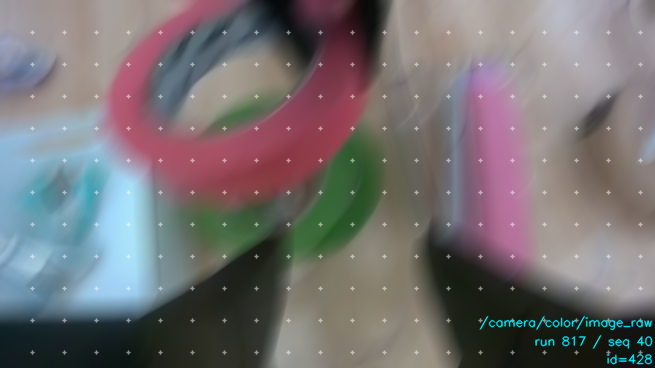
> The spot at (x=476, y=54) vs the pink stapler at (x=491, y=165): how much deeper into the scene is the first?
approx. 9.6 centimeters
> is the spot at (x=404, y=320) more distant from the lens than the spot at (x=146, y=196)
yes
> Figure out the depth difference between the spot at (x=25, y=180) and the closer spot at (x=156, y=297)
approx. 7.3 centimeters
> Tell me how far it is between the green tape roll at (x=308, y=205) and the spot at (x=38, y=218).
approx. 23.1 centimeters
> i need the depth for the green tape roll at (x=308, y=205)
approx. 25.6 centimeters
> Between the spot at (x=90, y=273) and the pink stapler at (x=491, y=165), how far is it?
approx. 32.5 centimeters
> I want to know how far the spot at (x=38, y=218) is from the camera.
approx. 27.7 centimeters
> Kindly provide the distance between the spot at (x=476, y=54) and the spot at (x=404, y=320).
approx. 25.8 centimeters
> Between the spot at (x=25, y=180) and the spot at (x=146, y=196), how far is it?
approx. 14.1 centimeters
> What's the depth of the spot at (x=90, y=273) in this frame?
approx. 27.4 centimeters
